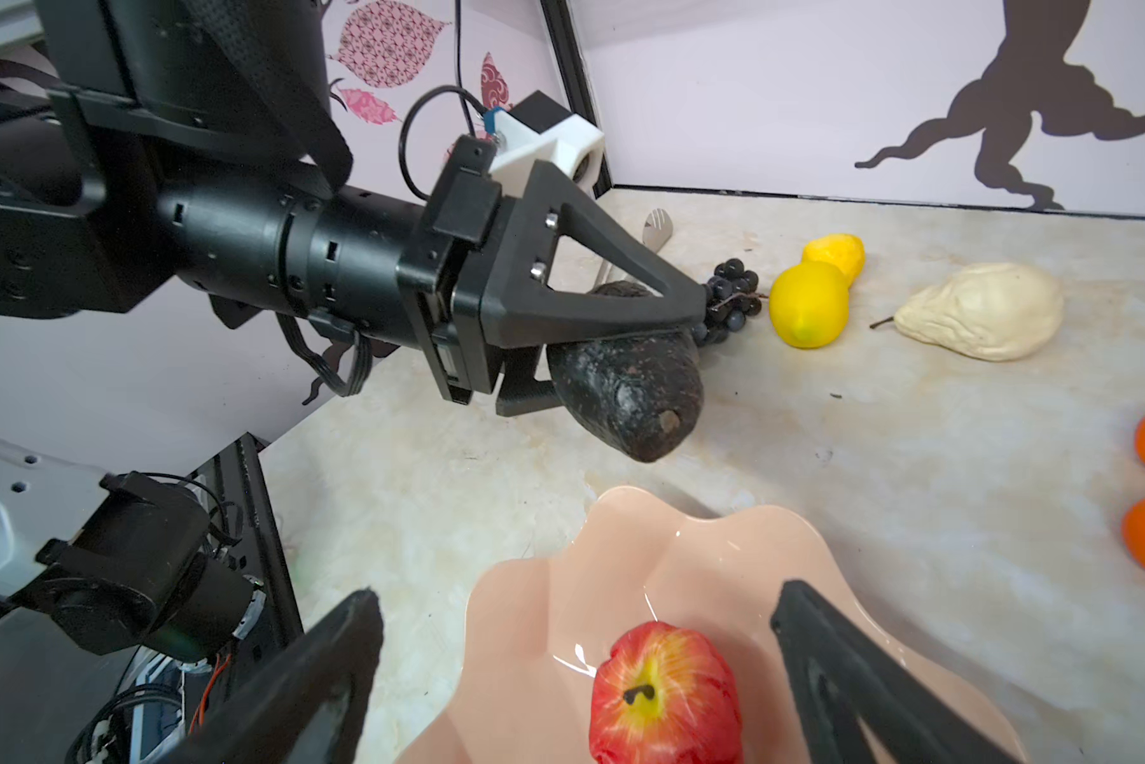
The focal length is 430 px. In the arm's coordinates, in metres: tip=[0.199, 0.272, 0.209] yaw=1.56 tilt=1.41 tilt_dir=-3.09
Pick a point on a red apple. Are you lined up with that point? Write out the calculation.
Red apple: pixel (665, 701)
Where the gripper would land if lowered vertically: below the image
Gap right in the image ≈ -0.001 m
Gap up in the image ≈ 0.019 m
Image right, in the arm's axes = (cos(yaw), sin(yaw)) = (cos(1.56), sin(1.56)) = (0.011, 1.000)
Image up, in the arm's axes = (-sin(yaw), cos(yaw)) = (-1.000, 0.011)
Move = gap right · image right + gap up · image up = -0.001 · (0.011, 1.000) + 0.019 · (-1.000, 0.011) = (-0.019, -0.001) m
New position = tip + move = (0.199, 0.272) + (-0.019, -0.001) = (0.180, 0.271) m
Distance to move = √((-0.019)² + (-0.001)²) = 0.019 m
Lined up (within 0.02 m)? 0.019 < 0.02, so yes
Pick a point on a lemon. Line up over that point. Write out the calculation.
Lemon: pixel (808, 295)
Where the gripper would land if lowered vertically: below the image
Gap right in the image ≈ 0.162 m
Gap up in the image ≈ 0.268 m
Image right, in the arm's axes = (cos(yaw), sin(yaw)) = (cos(1.56), sin(1.56)) = (0.011, 1.000)
Image up, in the arm's axes = (-sin(yaw), cos(yaw)) = (-1.000, 0.011)
Move = gap right · image right + gap up · image up = 0.162 · (0.011, 1.000) + 0.268 · (-1.000, 0.011) = (-0.266, 0.165) m
New position = tip + move = (0.199, 0.272) + (-0.266, 0.165) = (-0.067, 0.437) m
Distance to move = √((-0.266)² + 0.165²) = 0.313 m
Lined up already (within 0.02 m)? 0.313 ≥ 0.02, so no
